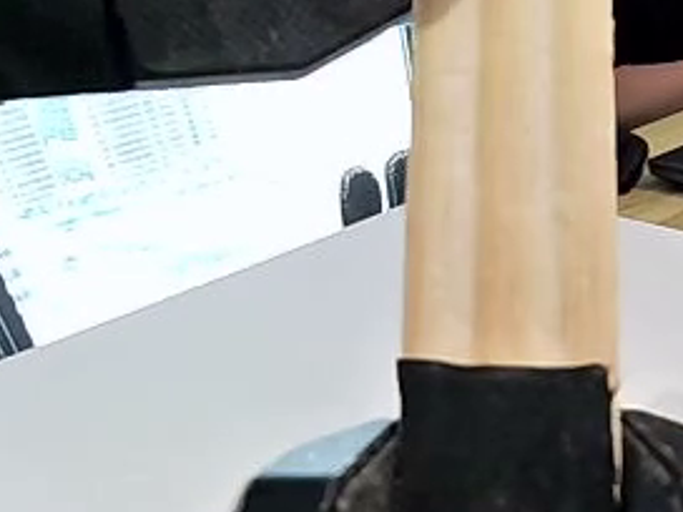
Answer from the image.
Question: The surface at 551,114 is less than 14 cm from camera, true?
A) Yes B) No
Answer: A

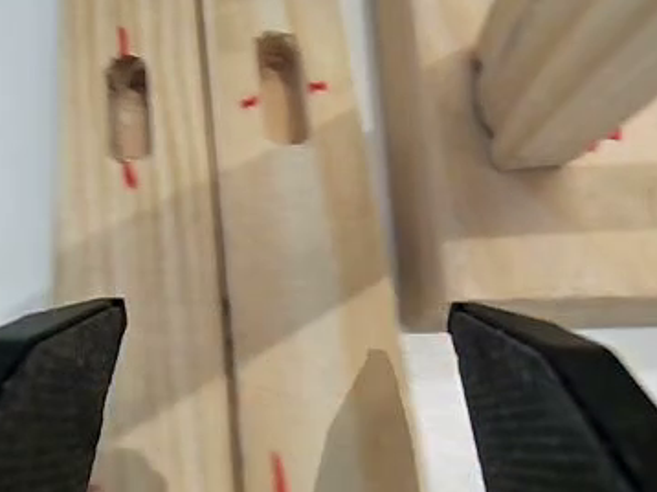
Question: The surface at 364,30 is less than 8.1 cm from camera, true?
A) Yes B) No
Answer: B

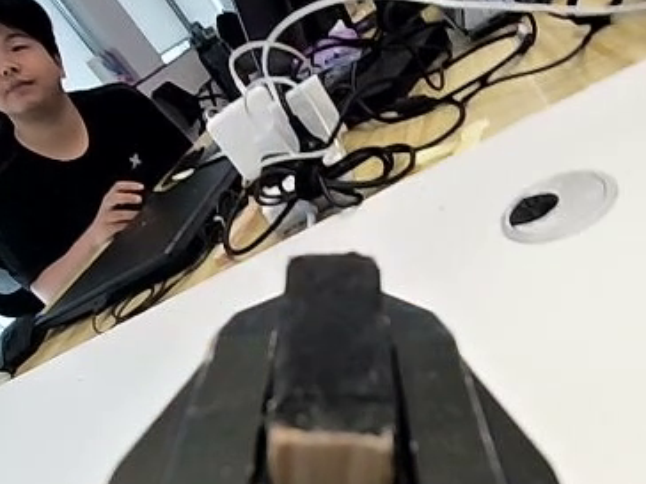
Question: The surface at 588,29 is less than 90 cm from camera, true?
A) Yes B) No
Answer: A

